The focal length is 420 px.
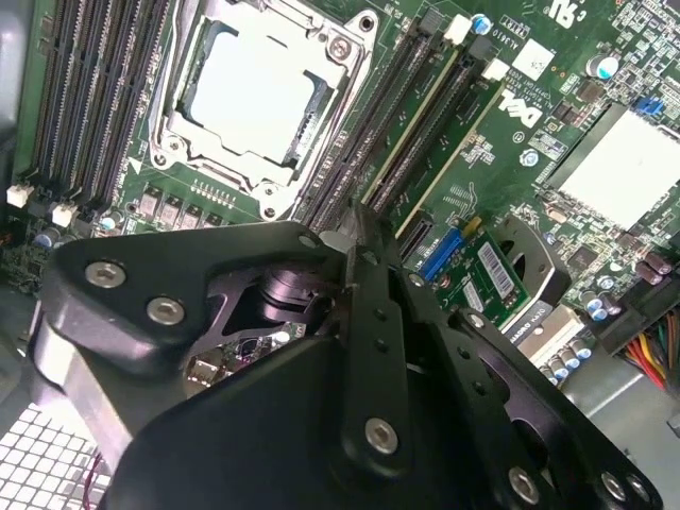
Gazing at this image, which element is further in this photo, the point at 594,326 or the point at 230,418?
the point at 594,326

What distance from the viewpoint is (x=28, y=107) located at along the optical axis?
0.183m

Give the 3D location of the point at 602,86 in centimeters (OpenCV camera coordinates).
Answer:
(11.1, -7.0, 17.5)

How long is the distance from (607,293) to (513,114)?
118 mm

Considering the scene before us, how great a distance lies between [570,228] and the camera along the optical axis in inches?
8.27

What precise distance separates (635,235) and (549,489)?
0.613 ft

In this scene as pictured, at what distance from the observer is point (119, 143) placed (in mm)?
191

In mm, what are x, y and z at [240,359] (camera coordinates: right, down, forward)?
(-58, 64, 251)

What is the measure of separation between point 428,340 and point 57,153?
188 millimetres

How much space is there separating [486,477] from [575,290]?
19.6 cm

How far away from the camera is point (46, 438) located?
189mm

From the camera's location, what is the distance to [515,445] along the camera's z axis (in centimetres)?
7.4

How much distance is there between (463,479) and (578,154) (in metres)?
0.165

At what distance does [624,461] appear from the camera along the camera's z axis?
3.50 inches

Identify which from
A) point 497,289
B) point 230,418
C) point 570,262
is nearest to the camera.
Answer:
point 230,418

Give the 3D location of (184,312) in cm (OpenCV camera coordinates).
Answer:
(-2.7, 1.1, 7.3)

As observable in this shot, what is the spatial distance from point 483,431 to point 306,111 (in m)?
0.144

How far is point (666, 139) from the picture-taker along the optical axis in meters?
0.178

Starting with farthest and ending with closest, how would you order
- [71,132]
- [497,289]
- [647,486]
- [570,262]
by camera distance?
1. [570,262]
2. [71,132]
3. [497,289]
4. [647,486]

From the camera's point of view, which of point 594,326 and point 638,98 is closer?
point 638,98

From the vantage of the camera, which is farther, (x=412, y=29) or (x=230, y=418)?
(x=412, y=29)

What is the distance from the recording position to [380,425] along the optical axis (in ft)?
0.215

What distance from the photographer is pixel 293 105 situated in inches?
6.91
